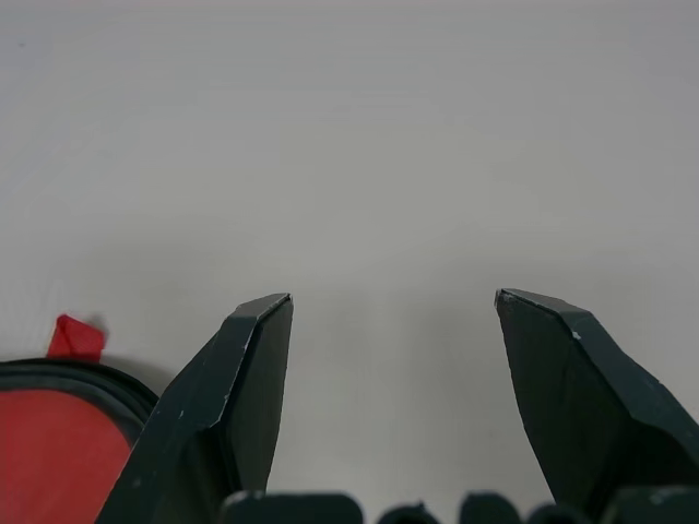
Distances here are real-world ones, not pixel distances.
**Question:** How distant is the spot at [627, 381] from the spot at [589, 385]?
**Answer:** Looks like 0.2 inches.

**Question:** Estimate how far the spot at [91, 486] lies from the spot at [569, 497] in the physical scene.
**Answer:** Approximately 6.5 inches.

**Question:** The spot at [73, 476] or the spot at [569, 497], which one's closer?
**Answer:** The closer one is the spot at [569, 497].

